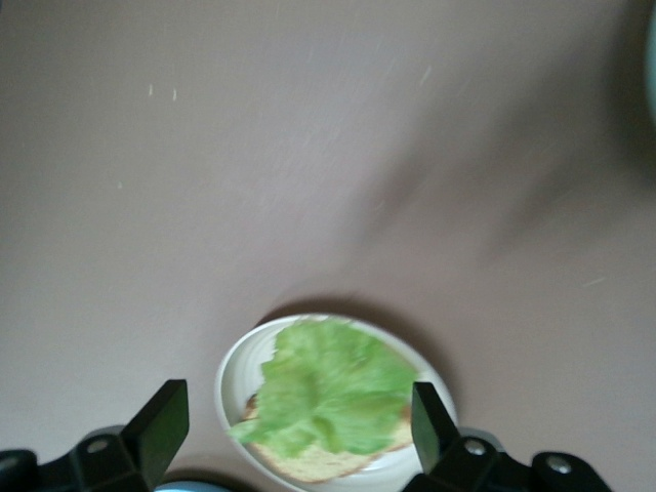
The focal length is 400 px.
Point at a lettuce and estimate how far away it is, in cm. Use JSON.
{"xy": [335, 390], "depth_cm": 30.5}
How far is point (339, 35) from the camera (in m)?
0.239
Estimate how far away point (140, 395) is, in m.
0.410
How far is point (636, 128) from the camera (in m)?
0.221
